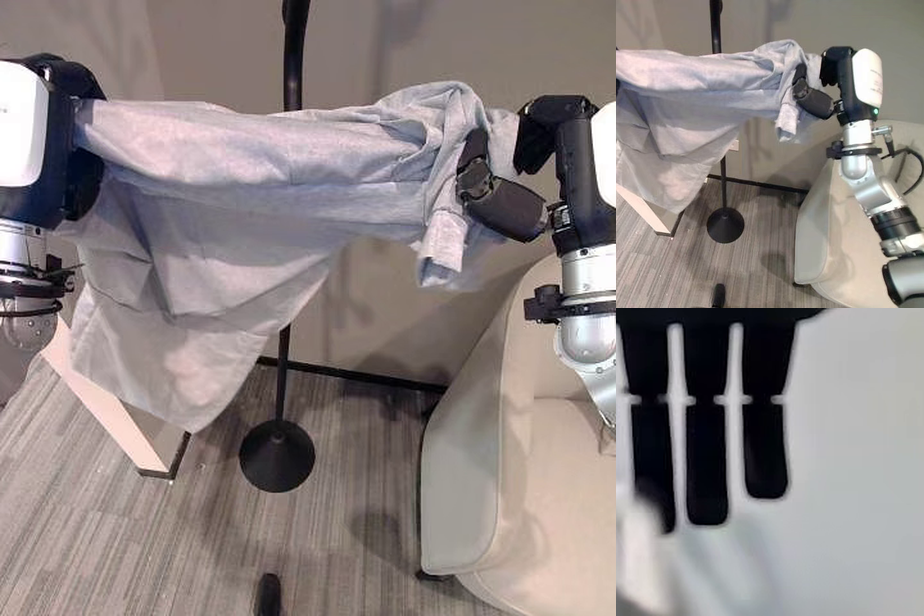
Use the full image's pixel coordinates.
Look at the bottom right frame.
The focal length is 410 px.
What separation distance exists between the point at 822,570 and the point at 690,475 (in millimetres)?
406

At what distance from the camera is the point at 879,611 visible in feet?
1.554

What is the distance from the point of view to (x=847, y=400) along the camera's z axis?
1.713 feet

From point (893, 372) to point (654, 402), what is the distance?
434 millimetres

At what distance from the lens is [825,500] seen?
0.515 meters

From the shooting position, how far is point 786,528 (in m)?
0.527

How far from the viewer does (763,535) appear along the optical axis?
537 millimetres

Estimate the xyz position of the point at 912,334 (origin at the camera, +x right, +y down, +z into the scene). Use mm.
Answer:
(165, -152, 510)

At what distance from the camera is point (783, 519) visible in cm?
53.0

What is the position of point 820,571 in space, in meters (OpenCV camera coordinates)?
(0.054, 0.124, 0.506)

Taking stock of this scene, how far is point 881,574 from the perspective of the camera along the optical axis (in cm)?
48.1

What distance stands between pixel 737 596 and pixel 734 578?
21 millimetres

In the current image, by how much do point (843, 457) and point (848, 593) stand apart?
0.150 metres

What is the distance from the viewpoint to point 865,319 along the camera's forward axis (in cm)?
54.2

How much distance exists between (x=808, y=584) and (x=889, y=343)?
0.301 metres

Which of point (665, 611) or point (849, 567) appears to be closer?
point (665, 611)

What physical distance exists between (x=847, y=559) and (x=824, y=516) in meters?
0.052

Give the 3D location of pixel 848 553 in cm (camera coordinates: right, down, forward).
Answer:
(8.5, 10.0, 49.8)

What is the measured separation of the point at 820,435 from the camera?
0.532 meters
